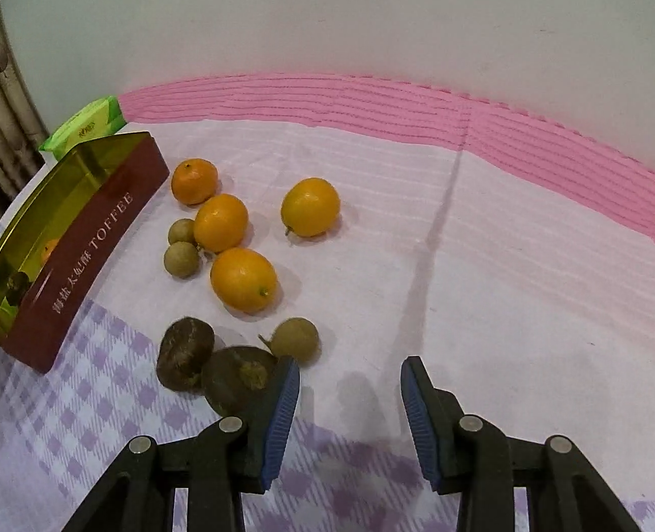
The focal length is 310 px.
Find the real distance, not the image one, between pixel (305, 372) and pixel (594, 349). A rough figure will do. 18 cm
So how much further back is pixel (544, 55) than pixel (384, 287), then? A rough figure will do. 5 cm
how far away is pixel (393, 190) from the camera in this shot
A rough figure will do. 23 cm
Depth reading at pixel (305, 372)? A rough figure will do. 16 cm
